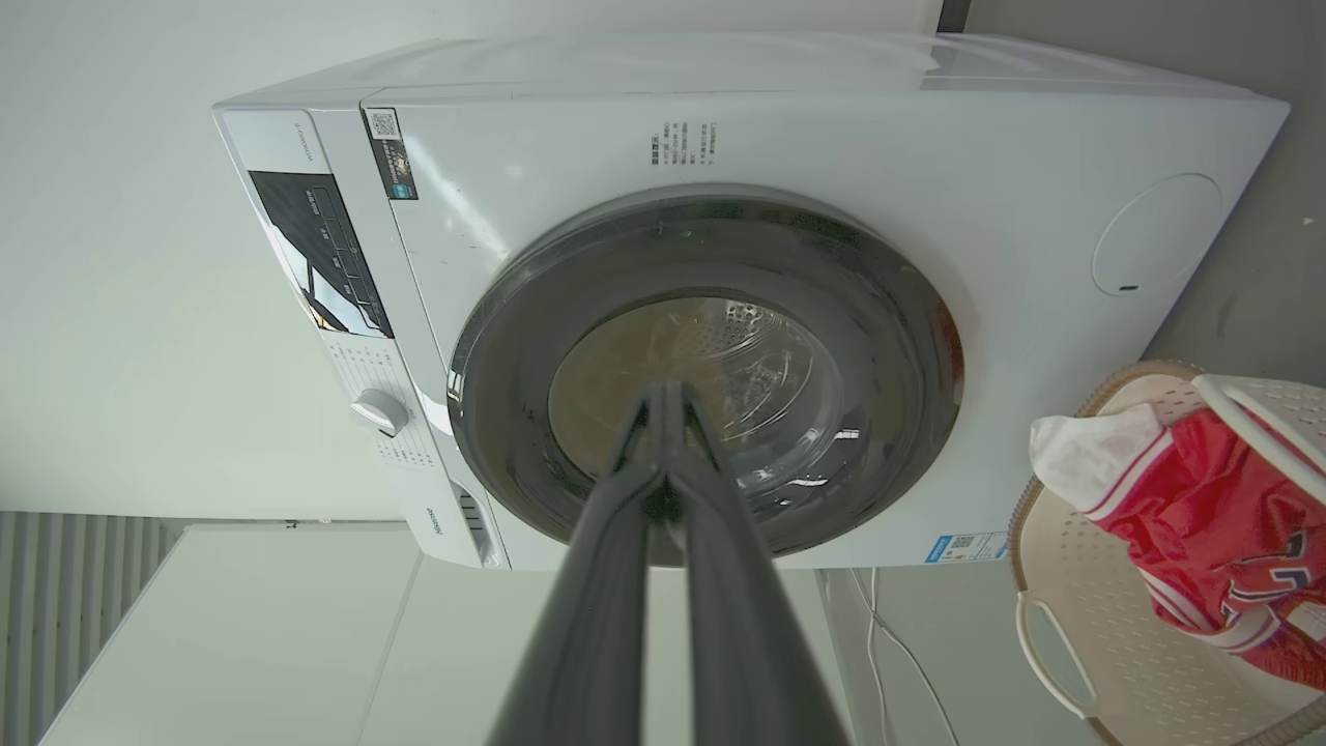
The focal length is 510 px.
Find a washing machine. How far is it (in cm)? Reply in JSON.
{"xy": [867, 229], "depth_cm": 37.6}
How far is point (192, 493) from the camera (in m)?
1.493
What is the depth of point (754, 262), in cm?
39.0
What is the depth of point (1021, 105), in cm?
35.5
